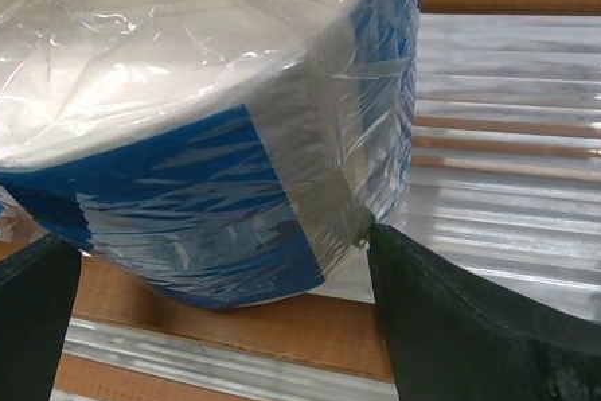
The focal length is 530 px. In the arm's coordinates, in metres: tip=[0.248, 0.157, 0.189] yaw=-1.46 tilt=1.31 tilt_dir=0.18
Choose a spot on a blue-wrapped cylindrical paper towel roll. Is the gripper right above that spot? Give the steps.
Blue-wrapped cylindrical paper towel roll: at (160, 54)
Going straight down, the gripper lands at: (221, 240)
Error right in the image: about 0.018 m (measured parallel to the ground, though from here the point appears left of the landing spot)
Error up in the image: about 0.001 m
Image right, in the arm's axes = (cos(yaw), sin(yaw)) = (cos(-1.46), sin(-1.46)) = (0.111, -0.994)
Image up, in the arm's axes = (-sin(yaw), cos(yaw)) = (0.994, 0.111)
Move = error right * image right + error up * image up = 0.018 * (0.111, -0.994) + 0.001 * (0.994, 0.111) = (0.003, -0.018) m
Goal = tip + move = (0.248, 0.157) + (0.003, -0.018) = (0.251, 0.139) m
Length of the move = sqrt(0.003^2 + (-0.018)^2) = 0.018 m
Lined up (within 0.02 m)? 0.018 < 0.02, so yes
